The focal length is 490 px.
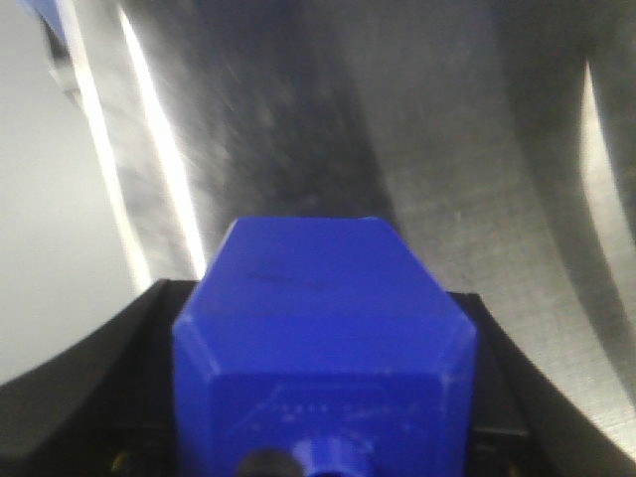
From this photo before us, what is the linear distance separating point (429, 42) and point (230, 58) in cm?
10.6

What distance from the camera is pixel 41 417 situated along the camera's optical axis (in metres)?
0.063

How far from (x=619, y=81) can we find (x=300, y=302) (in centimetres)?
26.3

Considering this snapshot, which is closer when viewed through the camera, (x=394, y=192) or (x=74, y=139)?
(x=394, y=192)

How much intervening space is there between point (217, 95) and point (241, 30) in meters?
0.037

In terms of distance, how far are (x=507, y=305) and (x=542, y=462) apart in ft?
0.647

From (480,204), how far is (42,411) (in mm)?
229

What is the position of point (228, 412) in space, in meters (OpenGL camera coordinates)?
(-0.011, -0.027, -0.068)

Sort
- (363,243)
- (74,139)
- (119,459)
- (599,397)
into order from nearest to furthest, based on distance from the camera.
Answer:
1. (119,459)
2. (363,243)
3. (599,397)
4. (74,139)

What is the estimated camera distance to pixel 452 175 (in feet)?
0.839

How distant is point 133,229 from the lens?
0.833ft

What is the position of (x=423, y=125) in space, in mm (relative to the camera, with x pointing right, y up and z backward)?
(62, 47, -258)

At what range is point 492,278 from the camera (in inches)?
9.87

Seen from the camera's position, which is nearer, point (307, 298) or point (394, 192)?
point (307, 298)

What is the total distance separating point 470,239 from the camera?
25.2cm

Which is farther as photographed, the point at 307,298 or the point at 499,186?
the point at 499,186

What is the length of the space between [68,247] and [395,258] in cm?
100.9

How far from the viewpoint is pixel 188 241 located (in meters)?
0.256

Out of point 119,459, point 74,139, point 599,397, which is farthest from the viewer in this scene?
point 74,139

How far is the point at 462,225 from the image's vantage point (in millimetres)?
253

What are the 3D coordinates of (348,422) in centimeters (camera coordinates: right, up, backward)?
(0.6, -2.9, -6.9)

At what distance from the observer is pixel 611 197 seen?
256 millimetres

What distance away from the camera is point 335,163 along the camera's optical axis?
0.843ft
